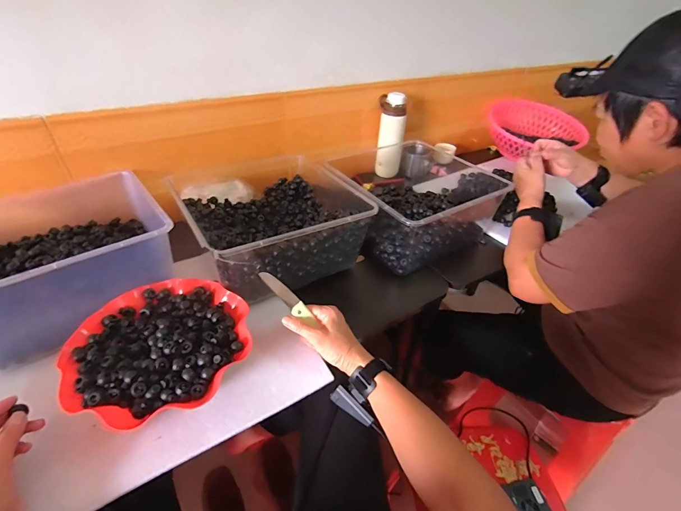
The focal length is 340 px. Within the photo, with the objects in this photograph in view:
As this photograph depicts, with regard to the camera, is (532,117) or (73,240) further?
(532,117)

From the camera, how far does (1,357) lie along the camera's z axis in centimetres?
46.9

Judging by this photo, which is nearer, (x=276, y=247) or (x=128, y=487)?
(x=128, y=487)

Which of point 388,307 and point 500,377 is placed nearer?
point 388,307

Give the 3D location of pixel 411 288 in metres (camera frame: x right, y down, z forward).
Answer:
(0.146, 0.068, 0.691)

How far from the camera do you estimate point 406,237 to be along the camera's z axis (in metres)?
0.694

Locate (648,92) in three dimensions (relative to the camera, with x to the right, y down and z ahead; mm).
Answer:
(476, -252, 523)

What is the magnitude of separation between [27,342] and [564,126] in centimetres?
146.9

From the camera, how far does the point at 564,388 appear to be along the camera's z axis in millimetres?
738

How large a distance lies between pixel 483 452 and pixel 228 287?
64.5 cm

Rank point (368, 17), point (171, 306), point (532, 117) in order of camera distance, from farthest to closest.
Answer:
point (532, 117) > point (368, 17) > point (171, 306)

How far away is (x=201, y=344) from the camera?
449mm

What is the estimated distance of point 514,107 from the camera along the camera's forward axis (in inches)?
46.17

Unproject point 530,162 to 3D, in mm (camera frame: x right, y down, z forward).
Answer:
(435, -213, 775)

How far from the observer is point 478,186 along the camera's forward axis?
90.5 centimetres

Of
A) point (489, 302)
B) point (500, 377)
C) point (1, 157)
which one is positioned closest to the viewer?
point (1, 157)

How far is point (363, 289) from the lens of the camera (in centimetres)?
72.6

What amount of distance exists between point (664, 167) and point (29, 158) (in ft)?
3.628

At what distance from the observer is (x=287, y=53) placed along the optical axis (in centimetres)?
101.1

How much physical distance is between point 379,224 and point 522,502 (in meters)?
0.587

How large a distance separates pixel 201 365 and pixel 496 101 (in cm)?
120.9

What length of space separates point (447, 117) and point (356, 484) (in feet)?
3.494

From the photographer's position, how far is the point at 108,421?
0.367 metres
